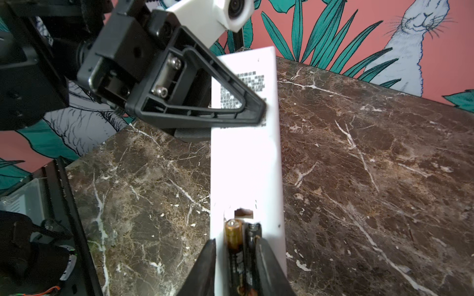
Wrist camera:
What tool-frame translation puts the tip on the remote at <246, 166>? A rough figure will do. right by 1 cm, up by 3 cm, forward by 3 cm
